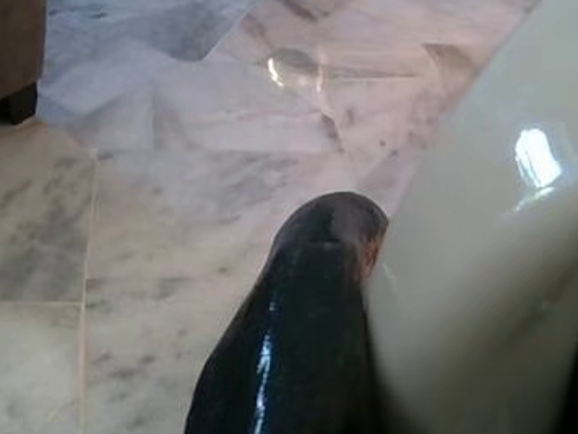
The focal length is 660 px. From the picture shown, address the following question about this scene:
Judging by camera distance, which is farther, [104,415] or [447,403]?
[104,415]

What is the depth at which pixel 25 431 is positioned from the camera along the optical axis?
83.8 centimetres

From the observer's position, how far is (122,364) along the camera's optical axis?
91.1 cm

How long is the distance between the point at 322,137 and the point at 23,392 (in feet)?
2.33

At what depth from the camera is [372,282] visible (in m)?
0.07

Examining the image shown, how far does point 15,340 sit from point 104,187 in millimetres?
318

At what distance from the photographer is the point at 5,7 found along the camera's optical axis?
1.02 metres

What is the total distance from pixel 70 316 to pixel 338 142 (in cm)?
60.9

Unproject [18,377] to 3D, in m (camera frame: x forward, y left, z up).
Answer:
(0.885, 0.350, -0.208)

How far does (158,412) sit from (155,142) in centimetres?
55.2

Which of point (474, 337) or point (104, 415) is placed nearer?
point (474, 337)

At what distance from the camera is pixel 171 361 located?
0.92m

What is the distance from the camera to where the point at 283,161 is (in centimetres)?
124.6

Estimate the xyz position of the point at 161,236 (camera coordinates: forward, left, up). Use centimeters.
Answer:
(108.1, 20.4, -3.1)

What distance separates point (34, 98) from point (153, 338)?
0.56 meters

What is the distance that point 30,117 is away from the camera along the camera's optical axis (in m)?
1.26

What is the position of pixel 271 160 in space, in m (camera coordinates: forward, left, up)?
(1.247, 0.030, 0.108)

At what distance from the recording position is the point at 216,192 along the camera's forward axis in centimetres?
116.6

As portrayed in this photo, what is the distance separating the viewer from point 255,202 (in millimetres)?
1159

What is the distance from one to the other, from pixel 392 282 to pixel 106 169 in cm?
117.2
